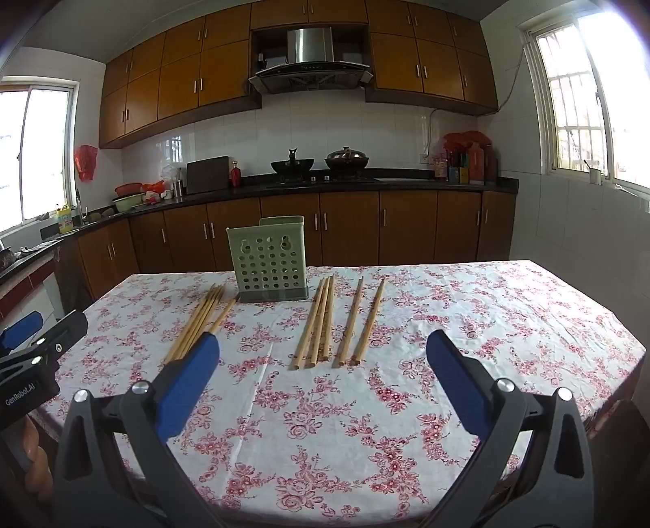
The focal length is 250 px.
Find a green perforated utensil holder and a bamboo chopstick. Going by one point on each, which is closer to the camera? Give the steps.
Green perforated utensil holder: pixel (267, 252), depth ≈ 40.7 cm
Bamboo chopstick: pixel (360, 351), depth ≈ 30.1 cm
Depths: 30.1 < 40.7
Closer: bamboo chopstick
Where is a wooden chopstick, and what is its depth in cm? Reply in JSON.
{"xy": [299, 354], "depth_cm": 30.3}
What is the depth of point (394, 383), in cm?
25.1
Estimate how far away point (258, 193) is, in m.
1.47
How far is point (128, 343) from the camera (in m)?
0.30
